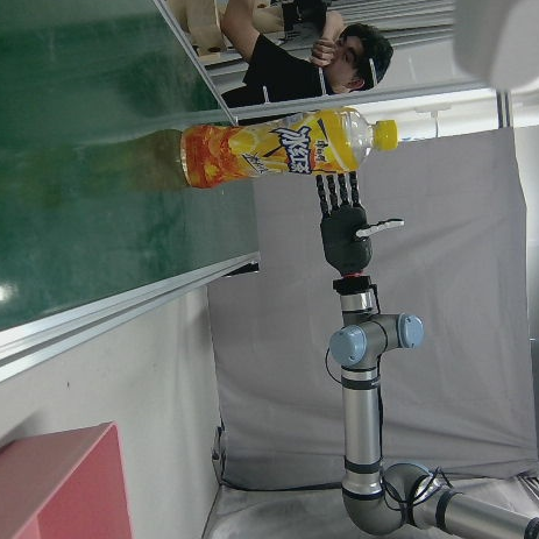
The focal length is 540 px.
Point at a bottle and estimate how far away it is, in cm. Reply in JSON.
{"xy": [324, 142], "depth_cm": 52.6}
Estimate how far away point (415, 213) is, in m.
1.550
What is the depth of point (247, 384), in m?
1.645
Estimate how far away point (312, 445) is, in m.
1.625
